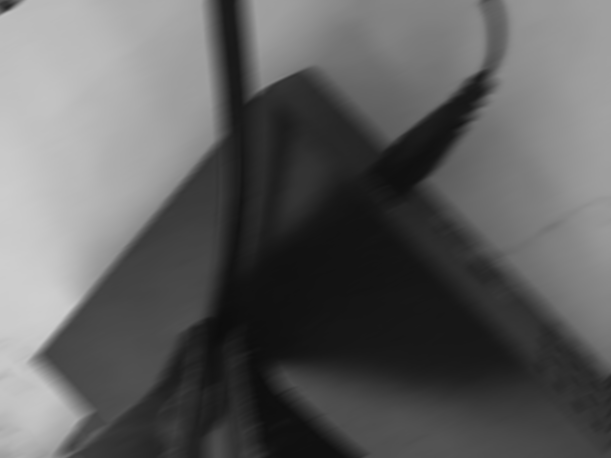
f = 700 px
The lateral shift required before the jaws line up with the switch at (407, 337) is 1.4 inches to the right.
